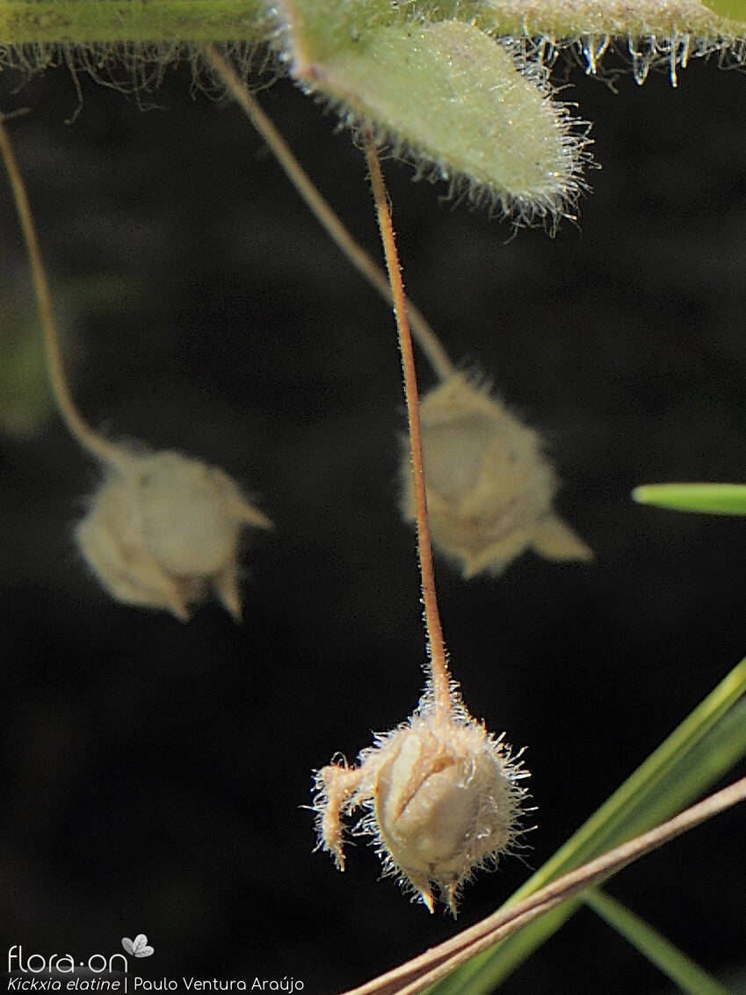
Question: How much does the thin brown stem at (413, 432) measure along its longest side in centimeters? Digits only.
Answer: 1.6

